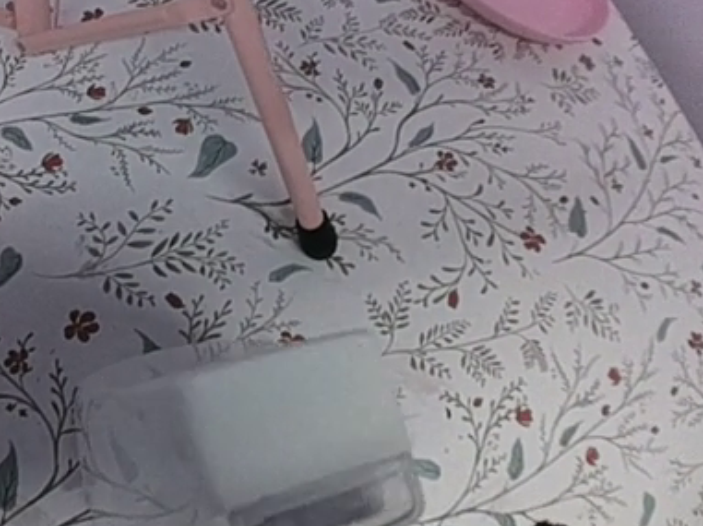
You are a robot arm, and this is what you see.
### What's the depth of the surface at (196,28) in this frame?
37 cm

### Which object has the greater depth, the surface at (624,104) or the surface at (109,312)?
the surface at (624,104)

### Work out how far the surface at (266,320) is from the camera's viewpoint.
32 cm

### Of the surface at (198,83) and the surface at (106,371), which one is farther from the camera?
the surface at (198,83)

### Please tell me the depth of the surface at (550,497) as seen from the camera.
34 cm

